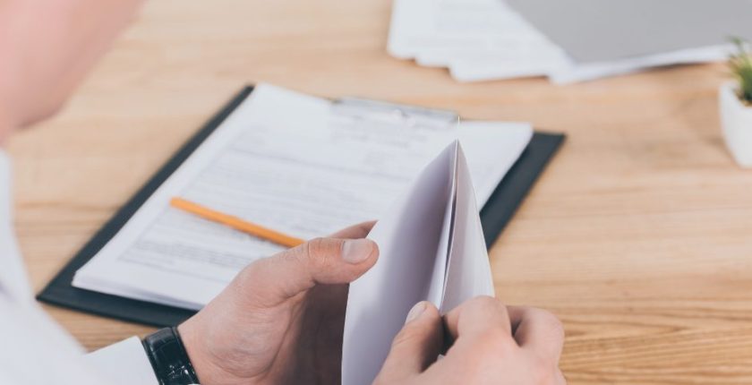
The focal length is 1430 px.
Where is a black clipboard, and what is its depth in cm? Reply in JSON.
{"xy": [176, 315], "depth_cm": 83.0}
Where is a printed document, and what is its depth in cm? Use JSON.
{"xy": [285, 188], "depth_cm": 91.9}
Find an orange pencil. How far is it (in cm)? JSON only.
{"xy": [235, 223], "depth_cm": 88.2}
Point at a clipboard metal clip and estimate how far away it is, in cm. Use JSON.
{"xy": [395, 113], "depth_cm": 99.6}
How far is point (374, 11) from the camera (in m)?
1.194
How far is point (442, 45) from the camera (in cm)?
110.8
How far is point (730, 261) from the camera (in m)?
0.840
